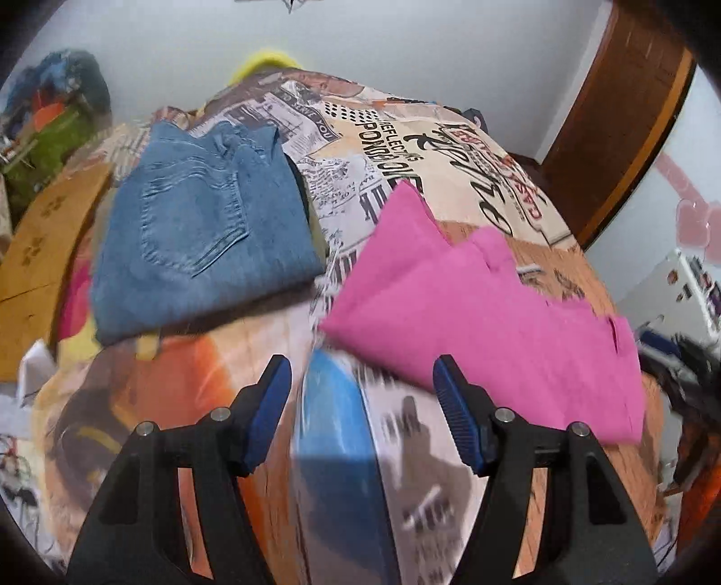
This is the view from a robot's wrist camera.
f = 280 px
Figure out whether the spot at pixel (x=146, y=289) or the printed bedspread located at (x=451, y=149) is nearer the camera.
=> Between the printed bedspread located at (x=451, y=149) and the spot at pixel (x=146, y=289), the one that comes first in depth is the spot at pixel (x=146, y=289).
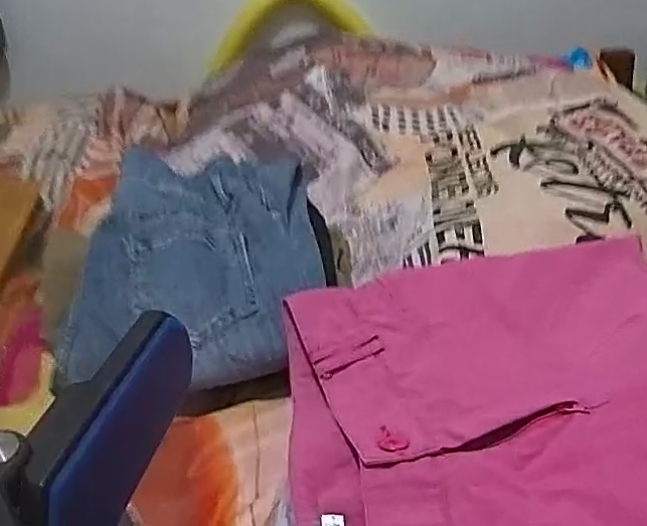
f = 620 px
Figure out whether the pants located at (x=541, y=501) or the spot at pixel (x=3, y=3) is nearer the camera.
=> Between the spot at pixel (x=3, y=3) and the pants located at (x=541, y=501), the one that comes first in depth is the pants located at (x=541, y=501).
